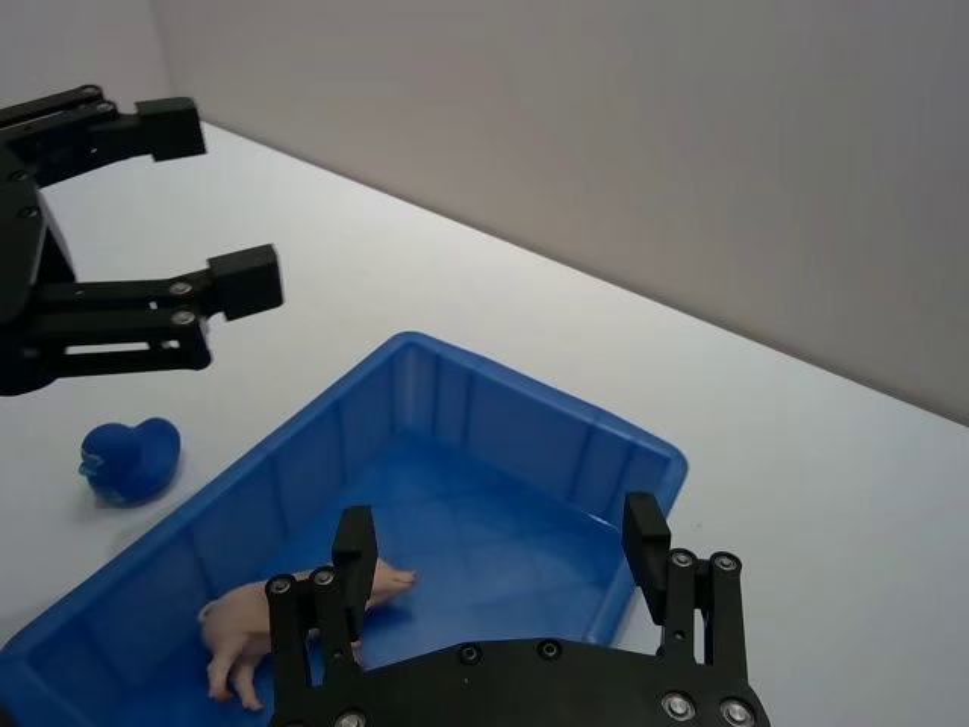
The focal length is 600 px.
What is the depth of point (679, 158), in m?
0.498
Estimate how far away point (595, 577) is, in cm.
31.6
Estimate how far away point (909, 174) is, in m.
0.421
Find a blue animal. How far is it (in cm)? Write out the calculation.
Pixel: (129, 459)
Endpoints: (126, 425), (135, 507)
Size in pixels = √((135 - 126)² + (507 - 425)²) = 82 px
Actual size ≈ 4.6 cm
Distance from the camera = focal length · actual size / size in pixels = 600 · 4.6 / 82 = 33.7 cm
